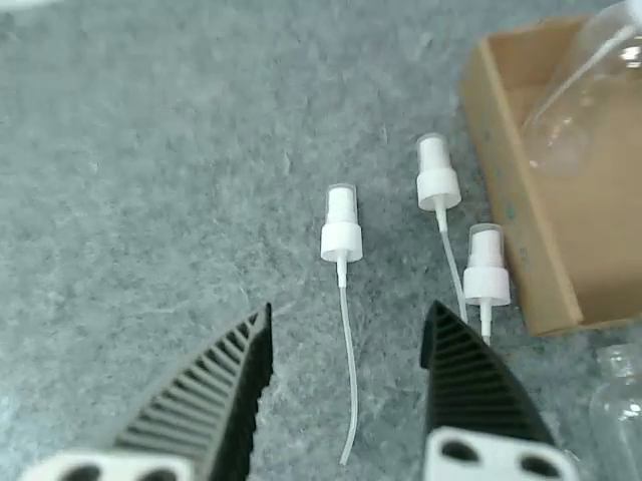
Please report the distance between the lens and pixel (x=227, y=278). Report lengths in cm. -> About 24.7 cm.
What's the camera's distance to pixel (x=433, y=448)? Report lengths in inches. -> Somewhere near 2.9 in.
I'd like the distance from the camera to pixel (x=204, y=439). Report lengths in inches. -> About 3.1 in.
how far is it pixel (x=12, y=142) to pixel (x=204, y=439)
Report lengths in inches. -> Looks like 11.8 in.
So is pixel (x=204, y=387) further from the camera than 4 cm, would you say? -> yes
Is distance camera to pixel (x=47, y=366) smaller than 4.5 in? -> no
